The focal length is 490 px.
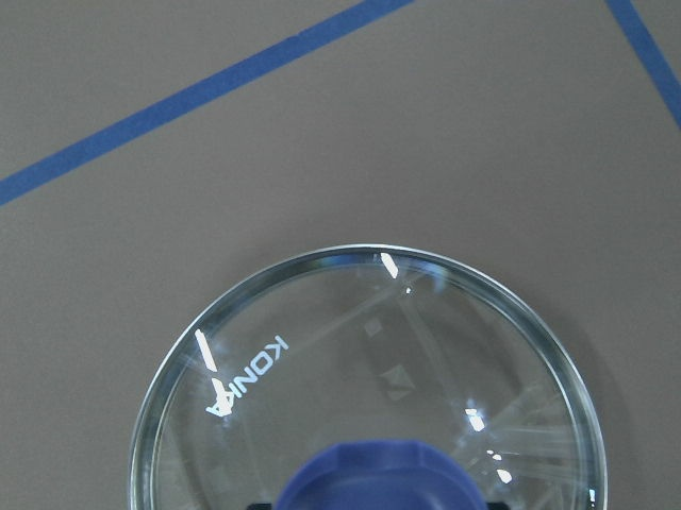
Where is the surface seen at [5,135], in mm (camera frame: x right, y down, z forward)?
(-145, -53, 214)

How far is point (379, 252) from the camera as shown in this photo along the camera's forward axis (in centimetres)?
20.4

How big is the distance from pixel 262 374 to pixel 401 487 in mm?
80

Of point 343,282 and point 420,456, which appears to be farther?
point 343,282

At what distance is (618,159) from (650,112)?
0.026 meters

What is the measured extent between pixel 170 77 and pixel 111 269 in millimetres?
87

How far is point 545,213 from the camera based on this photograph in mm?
214

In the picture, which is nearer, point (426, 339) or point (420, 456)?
point (420, 456)

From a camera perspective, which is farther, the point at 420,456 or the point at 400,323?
the point at 400,323

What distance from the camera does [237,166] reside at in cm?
21.4

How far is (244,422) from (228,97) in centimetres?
13.9

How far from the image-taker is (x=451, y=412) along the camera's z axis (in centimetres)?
20.7

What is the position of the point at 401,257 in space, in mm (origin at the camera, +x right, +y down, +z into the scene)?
(25, 0, 204)

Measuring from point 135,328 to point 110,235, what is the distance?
0.137 ft

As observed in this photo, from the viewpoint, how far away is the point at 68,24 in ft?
0.710

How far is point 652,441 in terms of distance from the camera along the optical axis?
20.9 cm

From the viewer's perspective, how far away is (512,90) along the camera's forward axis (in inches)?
8.52

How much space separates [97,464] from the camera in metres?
0.207

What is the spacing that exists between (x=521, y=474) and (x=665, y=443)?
0.214 feet

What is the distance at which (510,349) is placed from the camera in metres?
0.204

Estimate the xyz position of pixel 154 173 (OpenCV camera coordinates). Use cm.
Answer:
(-8.0, -3.6, 21.3)
